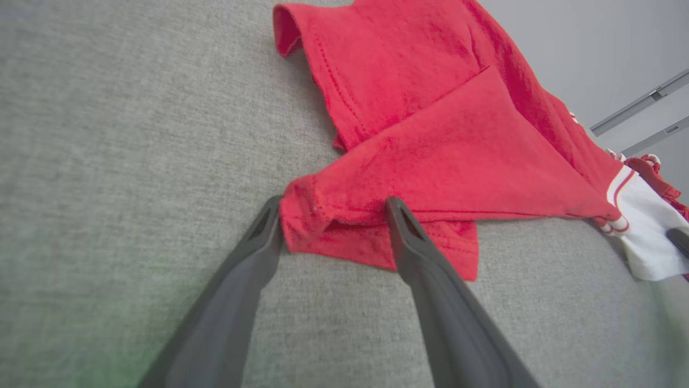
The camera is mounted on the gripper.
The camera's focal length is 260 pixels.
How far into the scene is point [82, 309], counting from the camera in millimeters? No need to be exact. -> roughly 64 mm
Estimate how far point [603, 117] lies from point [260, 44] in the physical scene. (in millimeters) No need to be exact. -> roughly 1369 mm
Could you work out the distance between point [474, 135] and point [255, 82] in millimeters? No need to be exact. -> roughly 117 mm
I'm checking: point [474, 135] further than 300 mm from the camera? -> no
